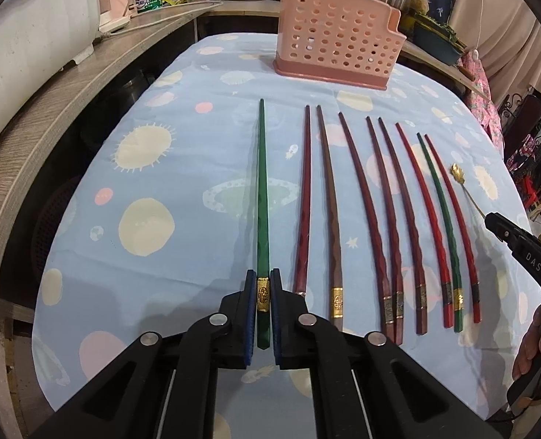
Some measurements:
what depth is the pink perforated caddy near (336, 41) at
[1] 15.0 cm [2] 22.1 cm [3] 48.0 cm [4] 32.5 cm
2
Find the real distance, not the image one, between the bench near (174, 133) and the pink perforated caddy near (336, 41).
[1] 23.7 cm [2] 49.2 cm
1
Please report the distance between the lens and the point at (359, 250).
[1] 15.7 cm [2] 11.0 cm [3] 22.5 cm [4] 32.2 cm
1
